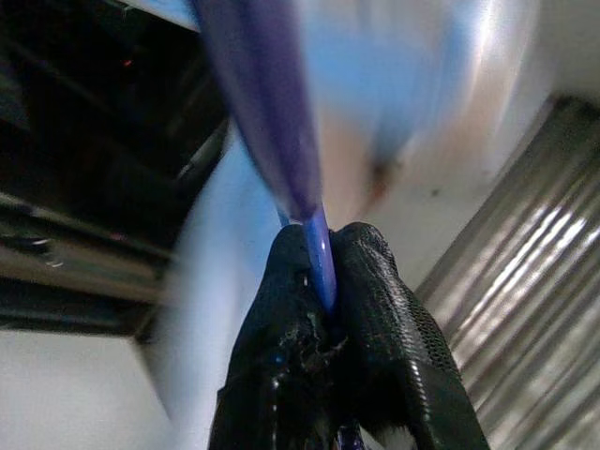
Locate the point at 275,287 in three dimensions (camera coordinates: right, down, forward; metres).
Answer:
(-0.005, 0.013, 0.071)

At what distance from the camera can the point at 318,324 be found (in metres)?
0.064

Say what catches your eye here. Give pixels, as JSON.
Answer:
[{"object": "hanger", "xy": [267, 112]}]

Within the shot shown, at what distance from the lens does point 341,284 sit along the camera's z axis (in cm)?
6.9

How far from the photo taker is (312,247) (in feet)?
0.231

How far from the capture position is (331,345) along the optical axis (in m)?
0.064

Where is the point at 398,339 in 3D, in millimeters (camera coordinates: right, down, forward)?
(15, 18, 57)

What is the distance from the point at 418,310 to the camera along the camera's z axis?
6.4 cm

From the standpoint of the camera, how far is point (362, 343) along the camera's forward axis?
0.195ft

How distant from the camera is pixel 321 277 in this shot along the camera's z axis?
69mm

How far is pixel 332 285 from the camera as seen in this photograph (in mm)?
69
